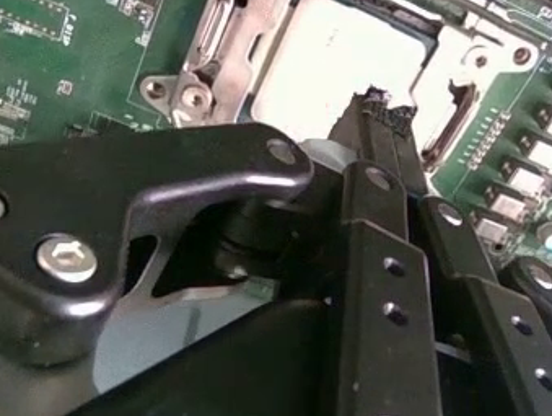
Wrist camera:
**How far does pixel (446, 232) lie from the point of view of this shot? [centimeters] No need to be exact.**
~12 cm

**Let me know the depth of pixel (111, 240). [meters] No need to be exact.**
~0.08 m

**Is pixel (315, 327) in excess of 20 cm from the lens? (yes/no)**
no

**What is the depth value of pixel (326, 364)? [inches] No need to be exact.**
~3 in

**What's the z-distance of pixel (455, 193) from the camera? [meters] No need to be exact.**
~0.21 m

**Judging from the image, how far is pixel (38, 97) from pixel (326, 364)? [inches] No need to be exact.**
~6 in

